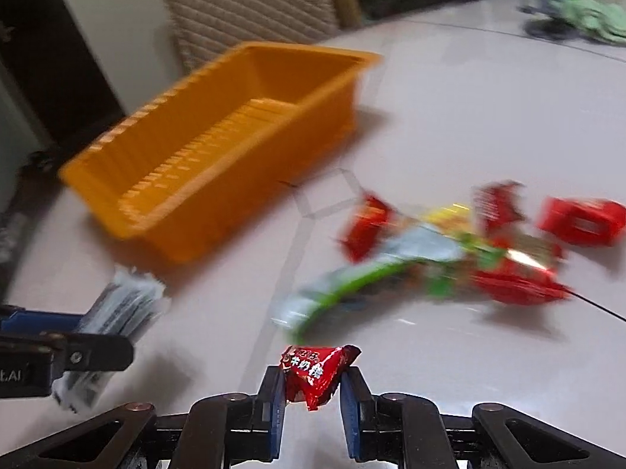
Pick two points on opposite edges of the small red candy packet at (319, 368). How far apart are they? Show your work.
True size ≈ 2.0 cm
Endpoints: (319, 347), (321, 405)
Size in pixels = √((321 - 319)² + (405 - 347)²) = 58 px
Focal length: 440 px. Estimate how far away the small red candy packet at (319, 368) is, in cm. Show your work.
Depth = focal length · true size / size in pixels = 440 · 2.0 / 58 = 15.2 cm
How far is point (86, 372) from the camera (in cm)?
20.3
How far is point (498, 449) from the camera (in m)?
0.071
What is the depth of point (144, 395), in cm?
27.8
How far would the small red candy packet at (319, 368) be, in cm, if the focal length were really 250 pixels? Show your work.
Depth = focal length · true size / size in pixels = 250 · 2.0 / 58 = 8.6 cm
